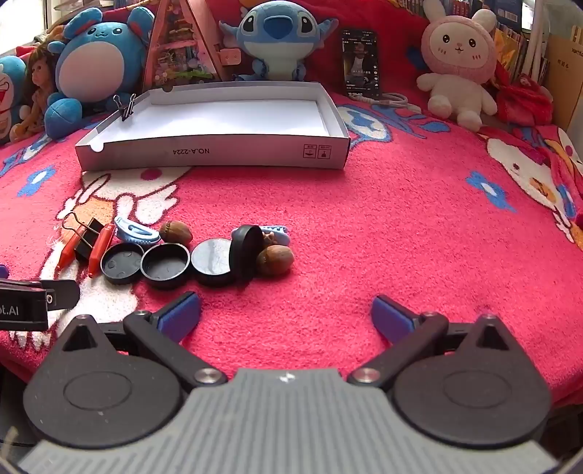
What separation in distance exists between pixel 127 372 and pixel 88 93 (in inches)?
22.10

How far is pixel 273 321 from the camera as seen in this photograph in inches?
5.66

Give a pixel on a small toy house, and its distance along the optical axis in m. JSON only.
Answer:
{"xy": [182, 47], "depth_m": 0.393}

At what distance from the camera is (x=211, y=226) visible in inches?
7.85

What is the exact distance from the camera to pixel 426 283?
0.535 ft

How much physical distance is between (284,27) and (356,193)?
0.333 m

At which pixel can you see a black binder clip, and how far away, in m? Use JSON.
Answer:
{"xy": [86, 237], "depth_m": 0.163}

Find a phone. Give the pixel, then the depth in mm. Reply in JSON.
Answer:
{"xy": [360, 62], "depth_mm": 455}

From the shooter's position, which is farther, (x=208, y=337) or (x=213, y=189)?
(x=213, y=189)

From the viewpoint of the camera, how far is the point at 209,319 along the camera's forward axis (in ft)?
0.470

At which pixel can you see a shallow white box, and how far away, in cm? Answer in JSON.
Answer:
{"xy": [219, 151], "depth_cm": 24.4}

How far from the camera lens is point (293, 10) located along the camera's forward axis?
13.66 inches

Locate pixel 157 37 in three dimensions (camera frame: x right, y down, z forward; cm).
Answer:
(-24.1, -36.0, 36.2)

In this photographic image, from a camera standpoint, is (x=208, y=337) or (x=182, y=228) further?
(x=182, y=228)

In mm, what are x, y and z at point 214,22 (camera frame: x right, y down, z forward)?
(-148, -423, 412)

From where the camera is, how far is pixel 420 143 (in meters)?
0.326

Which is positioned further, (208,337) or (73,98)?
(73,98)

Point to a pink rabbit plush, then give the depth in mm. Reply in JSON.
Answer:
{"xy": [457, 62], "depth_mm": 370}

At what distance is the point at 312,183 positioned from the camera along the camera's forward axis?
243mm

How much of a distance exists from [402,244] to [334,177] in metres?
0.097

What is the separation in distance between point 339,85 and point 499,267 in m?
0.460

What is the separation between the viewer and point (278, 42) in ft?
1.229
